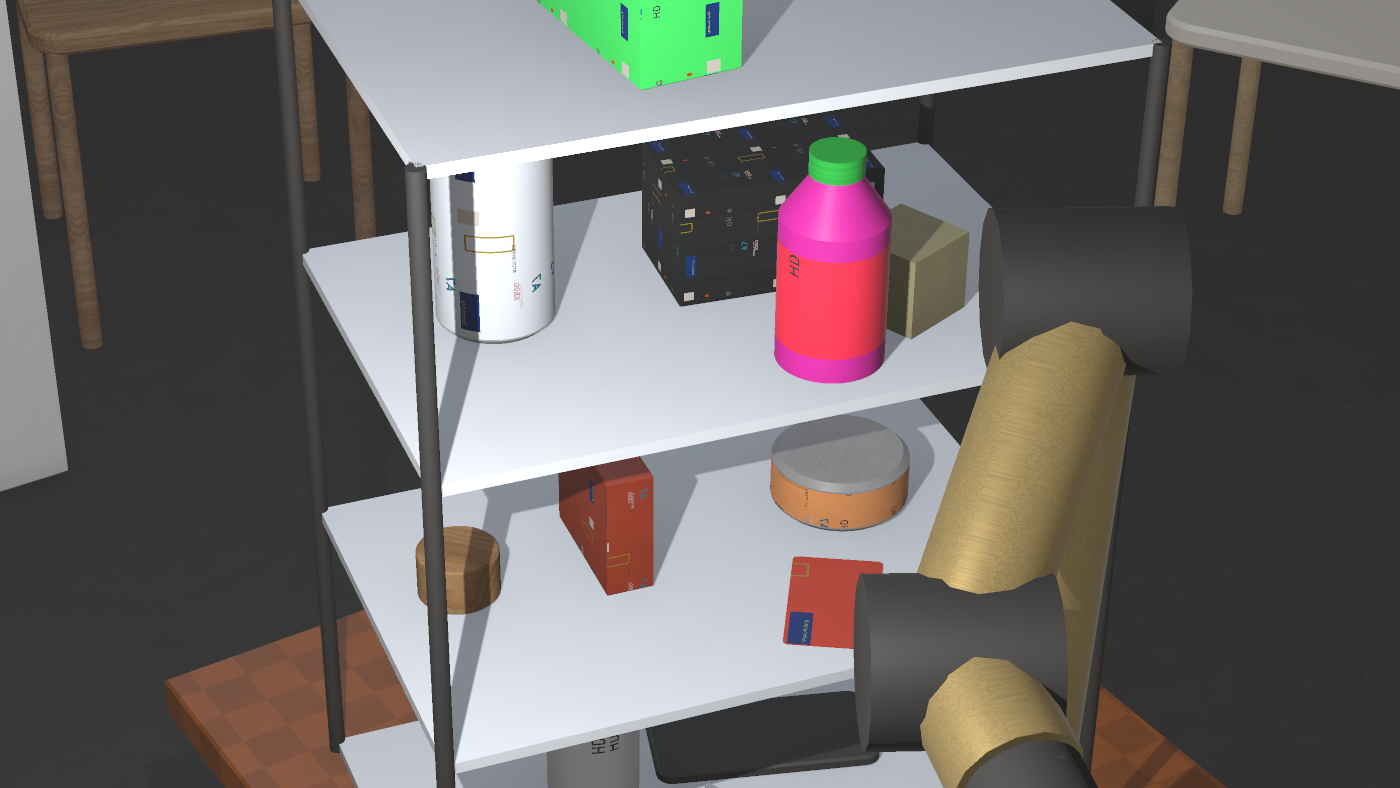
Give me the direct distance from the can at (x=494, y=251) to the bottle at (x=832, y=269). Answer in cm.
18 cm

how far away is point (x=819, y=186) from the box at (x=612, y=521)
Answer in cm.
26 cm

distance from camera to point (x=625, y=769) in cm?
170 cm

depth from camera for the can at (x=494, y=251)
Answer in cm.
148 cm

